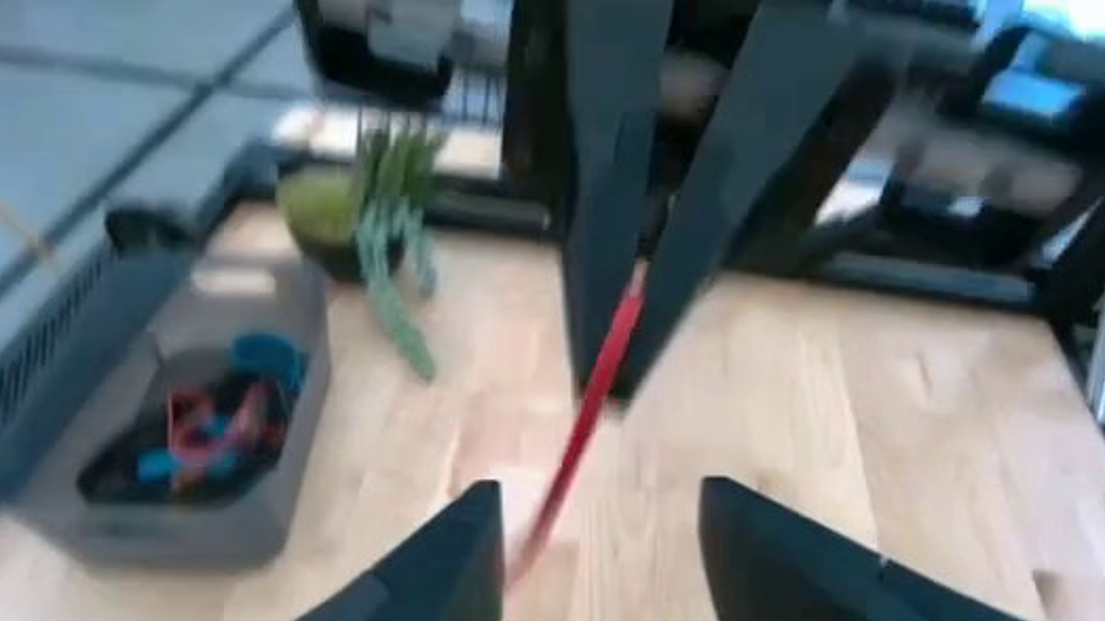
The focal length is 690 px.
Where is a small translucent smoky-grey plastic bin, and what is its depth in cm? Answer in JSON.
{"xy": [174, 303], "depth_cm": 47.8}
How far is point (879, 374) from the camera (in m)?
0.524
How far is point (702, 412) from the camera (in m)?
0.488
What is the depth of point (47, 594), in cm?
37.3
